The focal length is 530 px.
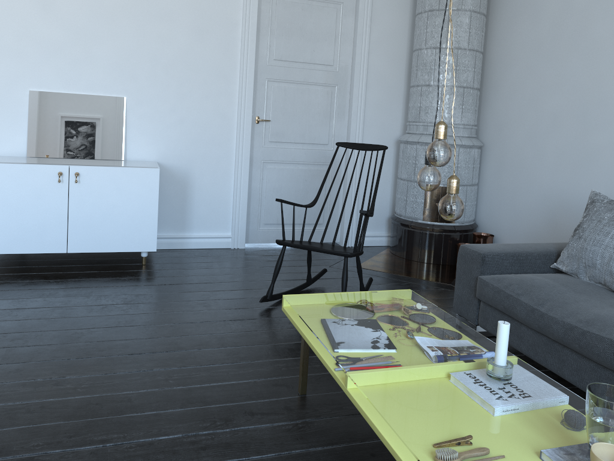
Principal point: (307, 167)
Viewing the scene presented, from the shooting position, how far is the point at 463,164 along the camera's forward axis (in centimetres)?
446

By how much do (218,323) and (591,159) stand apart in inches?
105

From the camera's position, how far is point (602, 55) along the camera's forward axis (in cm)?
353

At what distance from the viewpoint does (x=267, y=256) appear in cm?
439

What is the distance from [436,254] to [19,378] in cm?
324

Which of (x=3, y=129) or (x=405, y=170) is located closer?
(x=3, y=129)

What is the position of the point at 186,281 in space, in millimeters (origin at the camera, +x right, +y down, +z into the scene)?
(-820, 775, 3584)

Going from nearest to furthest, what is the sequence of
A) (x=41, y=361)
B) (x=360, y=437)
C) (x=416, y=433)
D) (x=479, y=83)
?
(x=360, y=437) < (x=41, y=361) < (x=479, y=83) < (x=416, y=433)

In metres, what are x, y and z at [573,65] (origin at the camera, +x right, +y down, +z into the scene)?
(1.90, -0.72, 3.76)

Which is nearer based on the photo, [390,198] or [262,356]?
[262,356]

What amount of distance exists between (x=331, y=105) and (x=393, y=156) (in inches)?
30.7

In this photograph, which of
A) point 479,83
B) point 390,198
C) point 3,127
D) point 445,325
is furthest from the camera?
point 445,325

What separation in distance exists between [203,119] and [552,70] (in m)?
2.77

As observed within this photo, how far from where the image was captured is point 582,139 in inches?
144

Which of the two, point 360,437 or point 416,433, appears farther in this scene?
point 416,433

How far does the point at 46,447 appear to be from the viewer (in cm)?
174

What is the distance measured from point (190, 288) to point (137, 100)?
1664 mm

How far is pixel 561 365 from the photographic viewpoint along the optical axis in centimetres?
230

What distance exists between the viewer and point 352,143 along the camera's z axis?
3783 millimetres

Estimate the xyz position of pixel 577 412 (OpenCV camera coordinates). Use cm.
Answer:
(493, 446, 964)

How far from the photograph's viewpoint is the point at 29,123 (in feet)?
13.1

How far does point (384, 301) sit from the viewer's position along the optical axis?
33.5ft

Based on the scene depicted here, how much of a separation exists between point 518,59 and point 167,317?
333 cm
